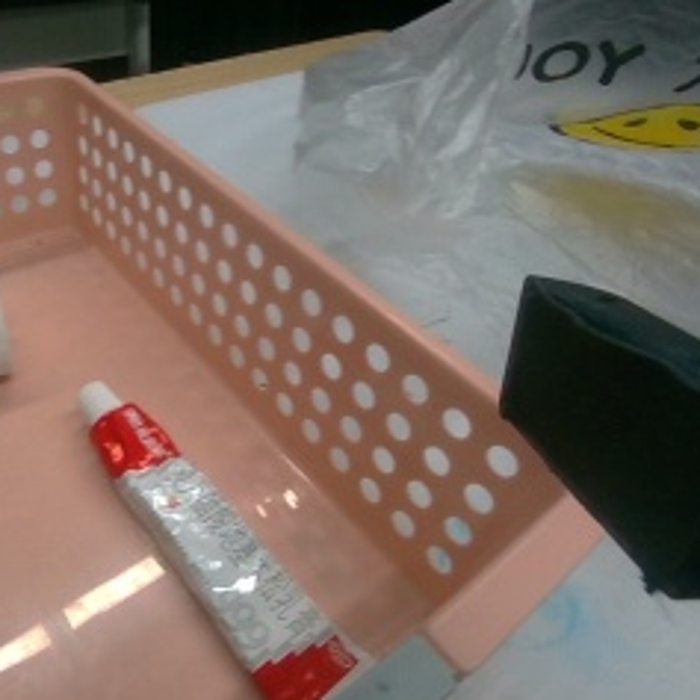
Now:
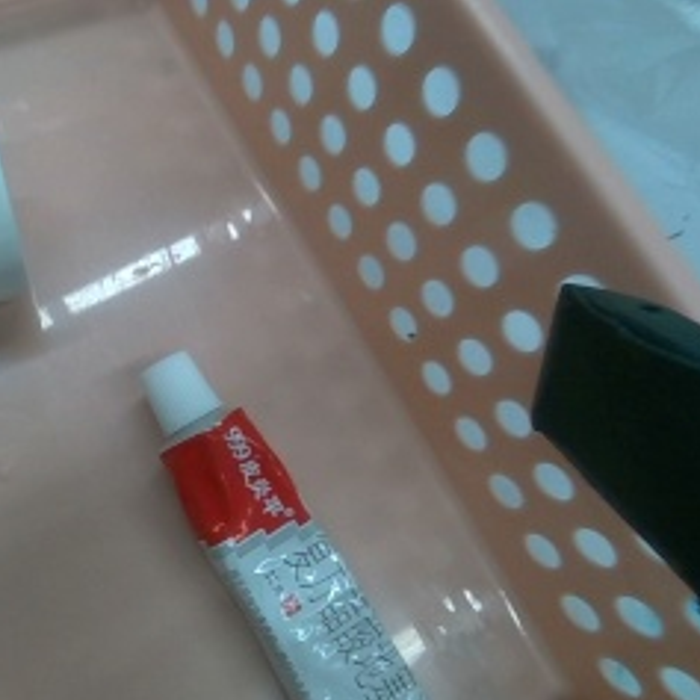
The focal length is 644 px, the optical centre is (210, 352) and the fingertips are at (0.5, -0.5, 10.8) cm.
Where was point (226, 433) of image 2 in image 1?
[125, 412]
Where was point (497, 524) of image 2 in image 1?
[308, 452]
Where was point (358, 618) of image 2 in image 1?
[218, 508]
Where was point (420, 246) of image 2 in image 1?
[254, 327]
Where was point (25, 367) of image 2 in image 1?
[11, 415]
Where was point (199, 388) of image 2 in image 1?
[110, 397]
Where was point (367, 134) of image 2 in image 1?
[219, 281]
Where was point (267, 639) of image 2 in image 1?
[156, 526]
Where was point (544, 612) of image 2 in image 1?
[344, 496]
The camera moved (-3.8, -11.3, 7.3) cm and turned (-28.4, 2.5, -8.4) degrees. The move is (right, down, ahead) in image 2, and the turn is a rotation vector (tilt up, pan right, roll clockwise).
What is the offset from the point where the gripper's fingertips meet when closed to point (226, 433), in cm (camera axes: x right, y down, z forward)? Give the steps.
Match in image 1: (125, 412)
Lens distortion: small
With the camera's turn undone = (125, 412) rotated by (28.4, -2.5, 8.4) degrees = (104, 61)
Shift in y = 61 − 433 = -372 px
Pixels from centre = 61 − 352 = -291 px
Depth = (focal length × move down − pixels from centre × move ahead) ÷ shift = (644 × (-11.3) − (-291) × 7.3) ÷ (-372) = (-7277.2 − (-2124.3)) ÷ (-372) = -5152.9 ÷ (-372) = 13.9 cm
Right of the camera = (x − centre x) × depth ÷ focal length = (226 − 210) × 13.9 ÷ 644 = 0.3 cm
Down from the camera = (y − centre y) × depth ÷ focal length = (433 − 352) × 13.9 ÷ 644 = 1.7 cm
Offset = (right, down, depth) − fingertips = (0.3, 1.7, 13.9) − (0.5, -0.5, 10.8) = (-0.2, 2.2, 3.1) cm
Between the fingers? no
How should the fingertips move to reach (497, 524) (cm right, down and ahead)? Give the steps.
Match in image 1: (308, 452)
Lens distortion: small
With the camera's turn undone = (308, 452) rotated by (28.4, -2.5, 8.4) degrees = (291, 137)
Shift in y = 137 − 524 = -387 px
Pixels from centre = 137 − 352 = -215 px
Depth = (focal length × move down − pixels from centre × move ahead) ÷ shift = (644 × (-11.3) − (-215) × 7.3) ÷ (-387) = (-7277.2 − (-1569.5)) ÷ (-387) = -5707.7 ÷ (-387) = 14.7 cm
Right of the camera = (x − centre x) × depth ÷ focal length = (497 − 210) × 14.7 ÷ 644 = 6.6 cm
Down from the camera = (y − centre y) × depth ÷ focal length = (524 − 352) × 14.7 ÷ 644 = 3.9 cm
Offset = (right, down, depth) − fingertips = (6.6, 3.9, 14.7) − (0.5, -0.5, 10.8) = (6.1, 4.4, 3.9) cm
Between the fingers? no
